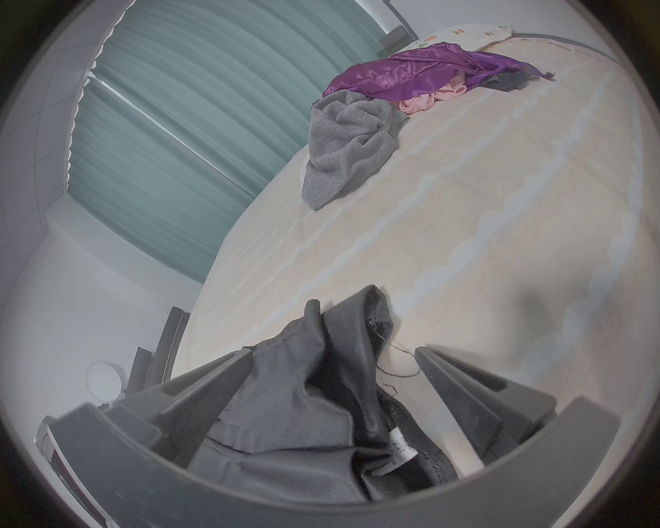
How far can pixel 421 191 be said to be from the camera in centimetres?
15.0

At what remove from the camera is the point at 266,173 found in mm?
1349

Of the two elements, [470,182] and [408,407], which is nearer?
[408,407]

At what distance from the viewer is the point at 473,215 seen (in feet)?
0.346

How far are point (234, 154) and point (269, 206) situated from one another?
104.2cm

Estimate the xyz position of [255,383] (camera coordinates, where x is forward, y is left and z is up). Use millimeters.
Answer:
(154, 76, -122)

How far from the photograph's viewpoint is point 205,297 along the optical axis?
0.687 m

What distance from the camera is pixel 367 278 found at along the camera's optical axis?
0.489 feet

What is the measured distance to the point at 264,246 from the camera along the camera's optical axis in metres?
0.388

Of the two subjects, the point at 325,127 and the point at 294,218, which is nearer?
the point at 325,127

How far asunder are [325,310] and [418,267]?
9.0 centimetres

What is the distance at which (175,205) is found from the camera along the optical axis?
1378mm

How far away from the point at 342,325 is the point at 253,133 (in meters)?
1.551

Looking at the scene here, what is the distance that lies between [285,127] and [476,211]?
148.1 centimetres

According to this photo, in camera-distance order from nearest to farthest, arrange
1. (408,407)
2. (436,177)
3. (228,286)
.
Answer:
(408,407) < (436,177) < (228,286)

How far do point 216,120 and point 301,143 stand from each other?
0.705 meters

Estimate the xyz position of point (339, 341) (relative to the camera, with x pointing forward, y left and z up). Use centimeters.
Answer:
(11.7, -0.7, -5.3)

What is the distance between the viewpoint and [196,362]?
0.385 m

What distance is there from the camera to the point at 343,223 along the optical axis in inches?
8.42

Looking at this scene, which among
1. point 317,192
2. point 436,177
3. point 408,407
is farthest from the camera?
point 317,192

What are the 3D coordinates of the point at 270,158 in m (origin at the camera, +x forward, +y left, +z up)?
(1.272, 0.475, 0.850)

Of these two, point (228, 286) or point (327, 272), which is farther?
point (228, 286)

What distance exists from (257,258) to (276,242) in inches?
2.86
